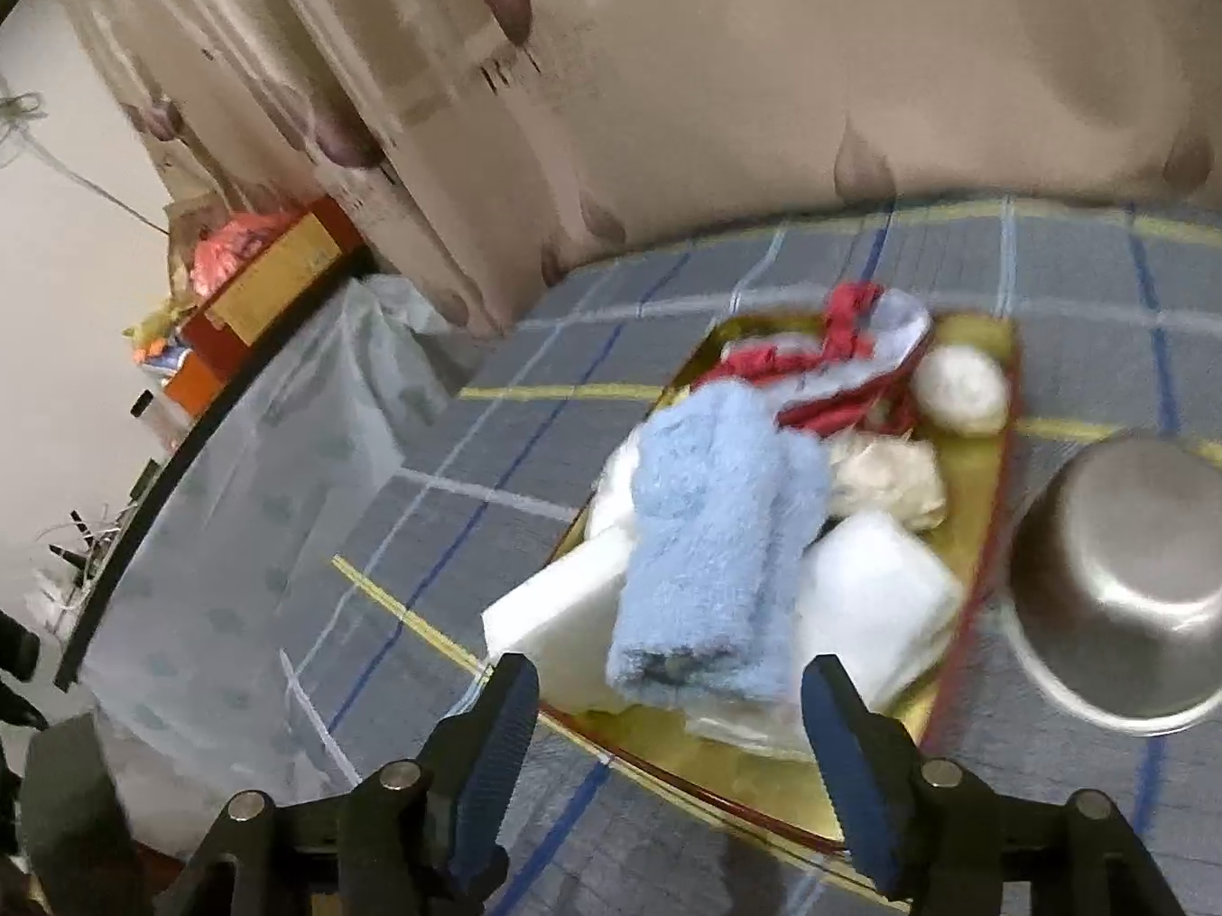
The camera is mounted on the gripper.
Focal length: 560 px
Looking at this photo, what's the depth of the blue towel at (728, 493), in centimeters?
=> Estimated at 17.1cm.
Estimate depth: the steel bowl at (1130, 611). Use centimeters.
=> Looks like 13.0cm.
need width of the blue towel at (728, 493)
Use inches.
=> 2.1in
